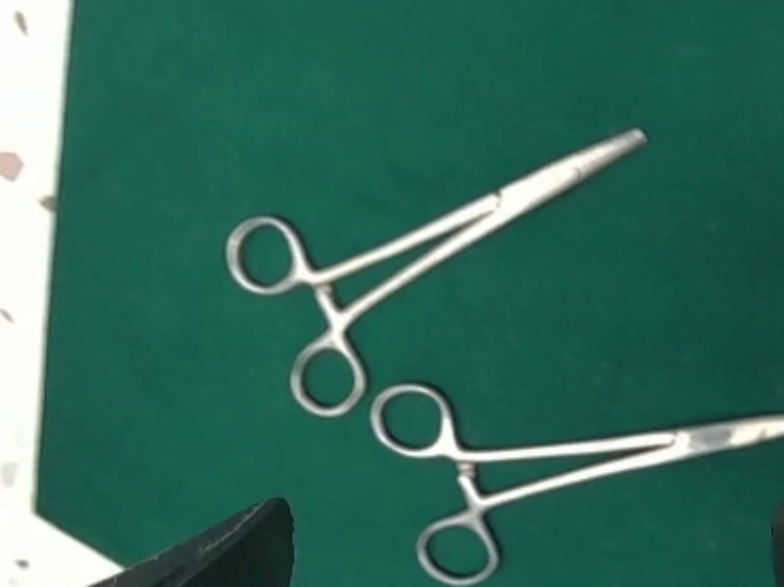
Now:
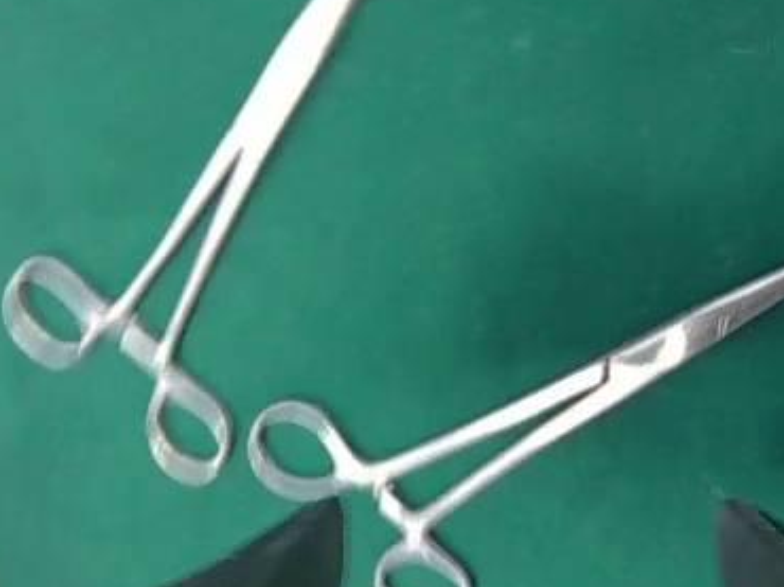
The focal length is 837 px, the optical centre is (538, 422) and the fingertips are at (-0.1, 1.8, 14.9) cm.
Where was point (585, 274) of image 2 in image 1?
[688, 372]
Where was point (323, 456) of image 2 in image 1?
[428, 434]
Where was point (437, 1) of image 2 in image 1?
[666, 180]
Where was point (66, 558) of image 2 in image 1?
[142, 441]
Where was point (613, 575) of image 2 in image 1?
[610, 583]
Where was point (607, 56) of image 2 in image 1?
[758, 252]
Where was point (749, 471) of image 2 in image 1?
[740, 534]
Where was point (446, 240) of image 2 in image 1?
[604, 319]
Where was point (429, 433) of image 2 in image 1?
[523, 441]
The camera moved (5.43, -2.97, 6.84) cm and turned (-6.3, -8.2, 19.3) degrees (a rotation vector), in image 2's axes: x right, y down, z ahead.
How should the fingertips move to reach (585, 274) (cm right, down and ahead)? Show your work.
Same point in image 1: (688, 372)
Lens distortion: small
Without the rotation = (688, 372) rotated by (6.3, 8.2, -19.3) degrees = (775, 207)
Disparity in x = 775 - 585 = 190 px
Pixels from centre = 775 - 538 = 237 px
Depth = (focal length * move right - pixels from centre * move ahead) / disparity = (837 * 5.43 - 237 * 6.84) / 190 = (4544.91 - 1621.08) / 190 = 2923.83 / 190 = 15.4 cm
Right of the camera = (x - centre x) * depth / focal length = (585 - 538) * 15.4 / 837 = 0.9 cm
Down from the camera = (y - centre y) * depth / focal length = (274 - 422) * 15.4 / 837 = -2.7 cm
Offset = (right, down, depth) - fingertips = (0.9, -2.7, 15.4) - (-0.1, 1.8, 14.9) = (1.0, -4.5, 0.5) cm
Would closing now pinch that exact spot? no
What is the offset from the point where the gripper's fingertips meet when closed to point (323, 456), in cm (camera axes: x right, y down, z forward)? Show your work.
Same point in image 1: (428, 434)
Lens distortion: small
Without the rotation = (428, 434) rotated by (6.3, 8.2, -19.3) degrees = (541, 359)
Disparity in x = 541 - 323 = 218 px
Pixels from centre = 541 - 538 = 3 px
Depth = (focal length * move right - pixels from centre * move ahead) / disparity = (837 * 5.43 - 3 * 6.84) / 218 = (4544.91 - 20.52) / 218 = 4524.39 / 218 = 20.8 cm
Right of the camera = (x - centre x) * depth / focal length = (323 - 538) * 20.8 / 837 = -5.3 cm
Down from the camera = (y - centre y) * depth / focal length = (456 - 422) * 20.8 / 837 = 0.8 cm
Offset = (right, down, depth) - fingertips = (-5.3, 0.8, 20.8) - (-0.1, 1.8, 14.9) = (-5.2, -1.0, 5.9) cm
Would closing now pinch that exact spot? no
